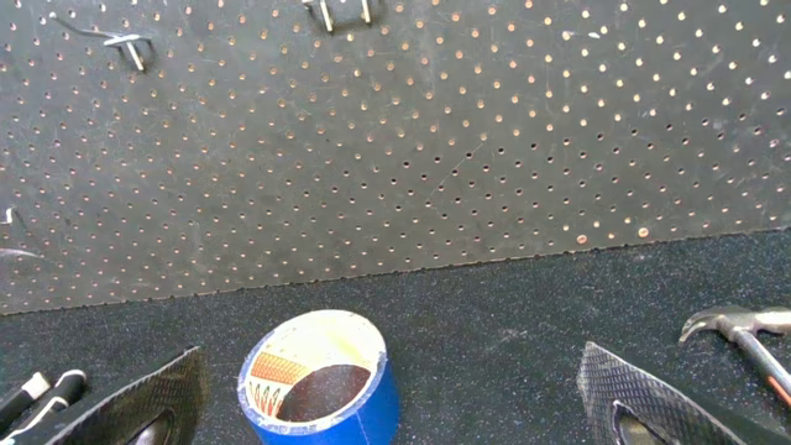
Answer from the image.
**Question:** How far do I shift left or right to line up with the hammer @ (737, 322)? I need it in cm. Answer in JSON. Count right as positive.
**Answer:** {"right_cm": 21.7}

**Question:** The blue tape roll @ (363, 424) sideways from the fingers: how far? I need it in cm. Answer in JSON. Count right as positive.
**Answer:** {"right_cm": -1.7}

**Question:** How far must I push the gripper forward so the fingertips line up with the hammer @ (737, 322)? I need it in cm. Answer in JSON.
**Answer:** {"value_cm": 12.7}

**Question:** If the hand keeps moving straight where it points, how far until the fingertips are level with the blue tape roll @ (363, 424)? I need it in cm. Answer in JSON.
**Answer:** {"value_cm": 6.5}

